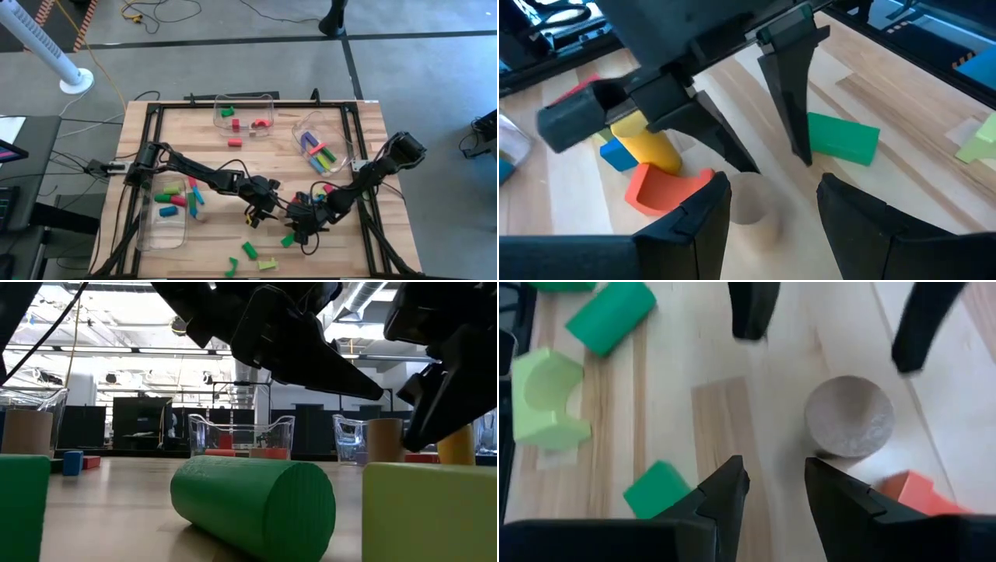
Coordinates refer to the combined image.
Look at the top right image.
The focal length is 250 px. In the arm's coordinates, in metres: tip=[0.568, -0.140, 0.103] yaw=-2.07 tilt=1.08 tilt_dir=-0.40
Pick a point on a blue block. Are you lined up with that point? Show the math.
Blue block: pixel (618, 154)
Where the gripper would land if it went straight down: (787, 249)
Gap right in the image ≈ -0.128 m
Gap up in the image ≈ 0.070 m
Image right, in the arm's axes = (cos(yaw), sin(yaw)) = (cos(-2.07), sin(-2.07)) = (-0.479, -0.878)
Image up, in the arm's axes = (-sin(yaw), cos(yaw)) = (0.878, -0.479)
Move = gap right · image right + gap up · image up = -0.128 · (-0.479, -0.878) + 0.070 · (0.878, -0.479) = (0.123, 0.079) m
New position = tip + move = (0.568, -0.140) + (0.123, 0.079) = (0.691, -0.061) m
Distance to move = √(0.123² + 0.079²) = 0.146 m
Lined up (within 0.02 m)? 0.146 ≥ 0.02, so no
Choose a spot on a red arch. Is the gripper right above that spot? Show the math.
Red arch: pixel (665, 188)
Where the gripper would land if it went straight down: (787, 249)
Gap right in the image ≈ -0.085 m
Gap up in the image ≈ 0.041 m
Image right, in the arm's axes = (cos(yaw), sin(yaw)) = (cos(-2.07), sin(-2.07)) = (-0.479, -0.878)
Image up, in the arm's axes = (-sin(yaw), cos(yaw)) = (0.878, -0.479)
Move = gap right · image right + gap up · image up = -0.085 · (-0.479, -0.878) + 0.041 · (0.878, -0.479) = (0.077, 0.055) m
New position = tip + move = (0.568, -0.140) + (0.077, 0.055) = (0.645, -0.085) m
Distance to move = √(0.077² + 0.055²) = 0.095 m
Lined up (within 0.02 m)? 0.095 ≥ 0.02, so no
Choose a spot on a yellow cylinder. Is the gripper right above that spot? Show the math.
Yellow cylinder: pixel (643, 141)
Where the gripper would land if it went straight down: (787, 249)
Gap right in the image ≈ -0.089 m
Gap up in the image ≈ 0.056 m
Image right, in the arm's axes = (cos(yaw), sin(yaw)) = (cos(-2.07), sin(-2.07)) = (-0.479, -0.878)
Image up, in the arm's axes = (-sin(yaw), cos(yaw)) = (0.878, -0.479)
Move = gap right · image right + gap up · image up = -0.089 · (-0.479, -0.878) + 0.056 · (0.878, -0.479) = (0.092, 0.051) m
New position = tip + move = (0.568, -0.140) + (0.092, 0.051) = (0.660, -0.089) m
Distance to move = √(0.092² + 0.051²) = 0.105 m
Lined up (within 0.02 m)? 0.105 ≥ 0.02, so no
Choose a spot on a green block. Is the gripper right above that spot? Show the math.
Green block: pixel (842, 138)
Where the gripper would land if it went straight down: (787, 249)
Gap right in the image ≈ 0.053 m
Gap up in the image ≈ 0.074 m
Image right, in the arm's axes = (cos(yaw), sin(yaw)) = (cos(-2.07), sin(-2.07)) = (-0.479, -0.878)
Image up, in the arm's axes = (-sin(yaw), cos(yaw)) = (0.878, -0.479)
Move = gap right · image right + gap up · image up = 0.053 · (-0.479, -0.878) + 0.074 · (0.878, -0.479) = (0.040, -0.082) m
New position = tip + move = (0.568, -0.140) + (0.040, -0.082) = (0.608, -0.222) m
Distance to move = √(0.040² + (-0.082)²) = 0.091 m
Lined up (within 0.02 m)? 0.091 ≥ 0.02, so no
